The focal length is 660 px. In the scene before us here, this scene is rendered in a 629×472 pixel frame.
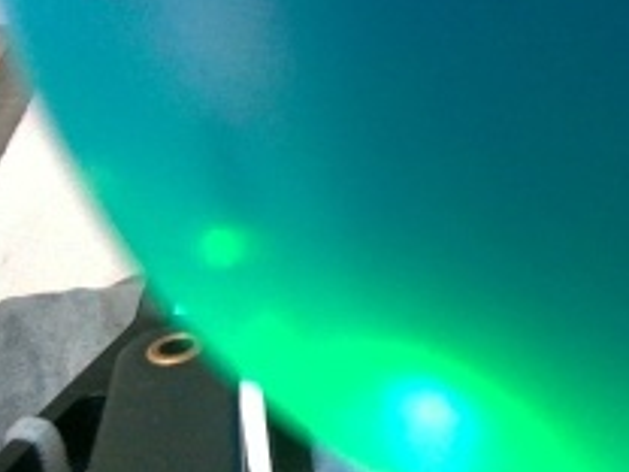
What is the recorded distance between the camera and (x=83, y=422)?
0.297 feet

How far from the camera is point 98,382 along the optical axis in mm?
91

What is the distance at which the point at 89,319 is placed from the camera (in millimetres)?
380

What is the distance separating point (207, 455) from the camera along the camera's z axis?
7.0 centimetres

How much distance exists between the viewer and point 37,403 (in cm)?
34.6

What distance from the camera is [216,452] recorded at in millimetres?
70
